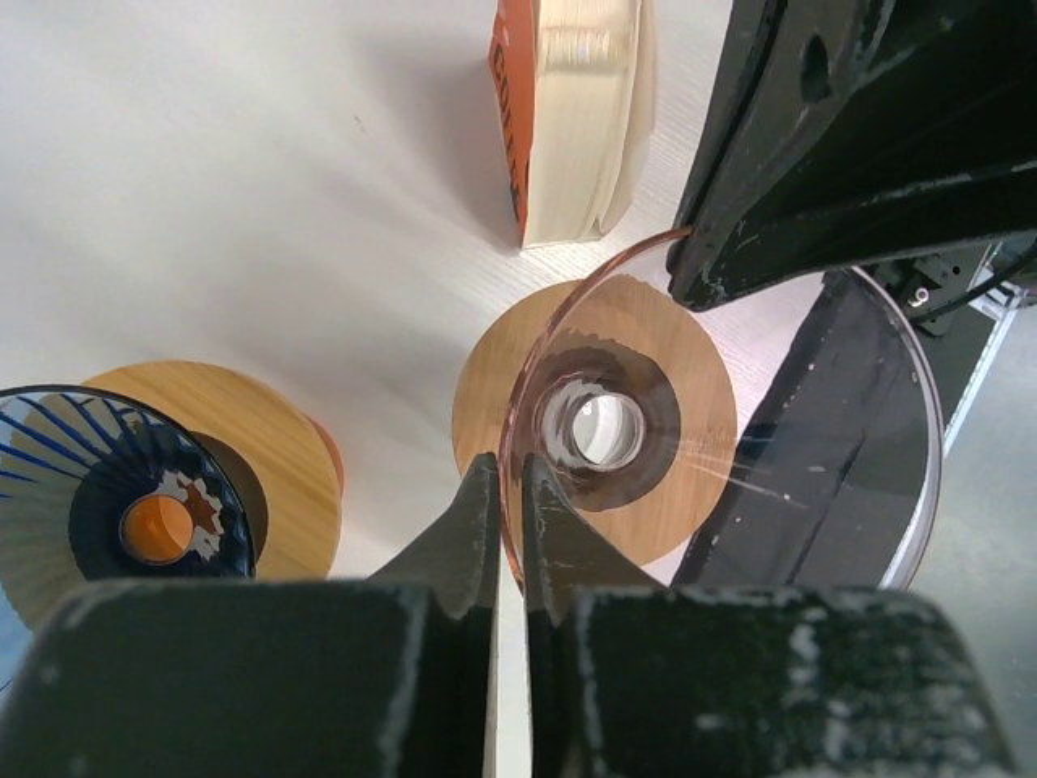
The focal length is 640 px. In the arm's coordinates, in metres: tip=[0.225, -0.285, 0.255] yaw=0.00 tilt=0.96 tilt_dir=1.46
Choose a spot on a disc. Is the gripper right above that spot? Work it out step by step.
Disc: pixel (221, 404)
Where the gripper would land: (456, 450)
Gap right in the image ~ -0.097 m
Gap up in the image ~ 0.020 m
Image right, in the arm's axes = (cos(yaw), sin(yaw)) = (cos(0.00), sin(0.00)) = (1.000, 0.000)
Image up, in the arm's axes = (-sin(yaw), cos(yaw)) = (0.000, 1.000)
Move = gap right * image right + gap up * image up = -0.097 * (1.000, 0.000) + 0.020 * (0.000, 1.000) = (-0.097, 0.020) m
Goal = tip + move = (0.225, -0.285) + (-0.097, 0.020) = (0.128, -0.265) m
Distance to move = sqrt((-0.097)**2 + 0.020**2) = 0.099 m
Lined up (within 0.02 m)? 0.099 >= 0.02, so no
